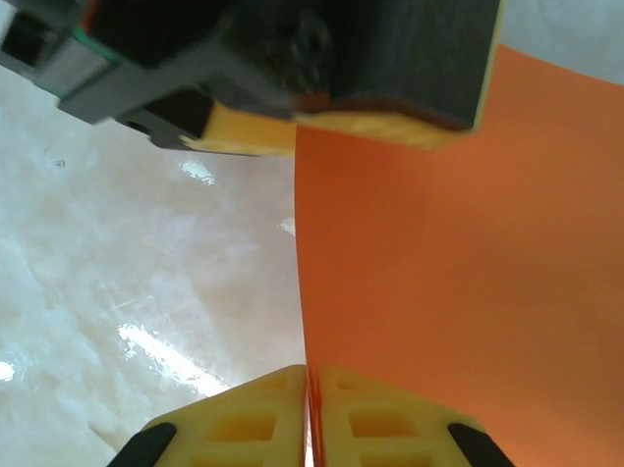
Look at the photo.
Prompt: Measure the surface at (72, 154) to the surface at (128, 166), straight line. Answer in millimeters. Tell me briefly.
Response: Around 29 millimetres.

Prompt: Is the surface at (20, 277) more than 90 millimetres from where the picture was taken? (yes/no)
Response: Yes.

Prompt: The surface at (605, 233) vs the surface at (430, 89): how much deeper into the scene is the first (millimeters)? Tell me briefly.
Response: About 88 millimetres further away.

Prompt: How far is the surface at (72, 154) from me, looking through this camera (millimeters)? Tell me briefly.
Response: Roughly 180 millimetres.

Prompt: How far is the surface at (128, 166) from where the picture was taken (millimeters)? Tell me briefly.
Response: Around 176 millimetres.

